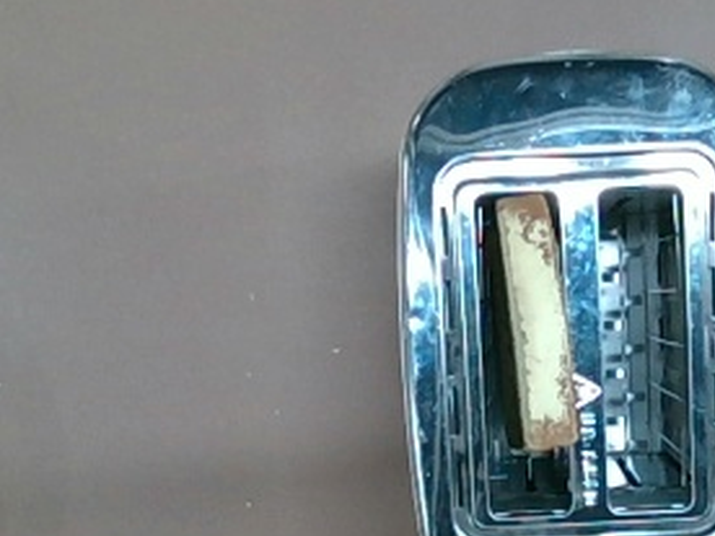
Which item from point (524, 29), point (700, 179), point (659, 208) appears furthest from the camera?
point (524, 29)

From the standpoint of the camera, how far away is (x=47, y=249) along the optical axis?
25.47 inches

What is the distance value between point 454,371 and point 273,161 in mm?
238

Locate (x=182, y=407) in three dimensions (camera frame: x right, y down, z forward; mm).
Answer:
(-106, 87, 631)

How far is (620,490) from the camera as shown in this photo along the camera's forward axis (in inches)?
17.39

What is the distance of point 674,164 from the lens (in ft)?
1.356

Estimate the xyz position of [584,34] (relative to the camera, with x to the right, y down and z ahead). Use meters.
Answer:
(0.133, -0.135, 0.596)

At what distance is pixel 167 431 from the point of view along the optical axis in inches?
24.91

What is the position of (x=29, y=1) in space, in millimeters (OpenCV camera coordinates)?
(-190, -155, 650)

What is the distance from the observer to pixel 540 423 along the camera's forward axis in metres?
0.389

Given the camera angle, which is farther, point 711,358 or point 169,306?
point 169,306

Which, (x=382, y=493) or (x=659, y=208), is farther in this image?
(x=382, y=493)

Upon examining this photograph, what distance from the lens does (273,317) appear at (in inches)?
24.52

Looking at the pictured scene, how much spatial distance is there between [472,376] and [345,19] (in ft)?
0.890

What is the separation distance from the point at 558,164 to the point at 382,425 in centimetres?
24.6

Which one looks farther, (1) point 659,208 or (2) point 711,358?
(1) point 659,208

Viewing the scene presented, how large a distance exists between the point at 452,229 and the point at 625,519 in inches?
5.75

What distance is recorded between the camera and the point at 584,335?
418 mm

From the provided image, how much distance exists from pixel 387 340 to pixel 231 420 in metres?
0.109

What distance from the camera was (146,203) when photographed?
0.637 meters

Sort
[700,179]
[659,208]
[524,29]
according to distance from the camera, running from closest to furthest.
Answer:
[700,179] < [659,208] < [524,29]

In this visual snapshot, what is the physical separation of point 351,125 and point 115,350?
19.9 centimetres

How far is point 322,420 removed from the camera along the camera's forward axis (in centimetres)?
61.7
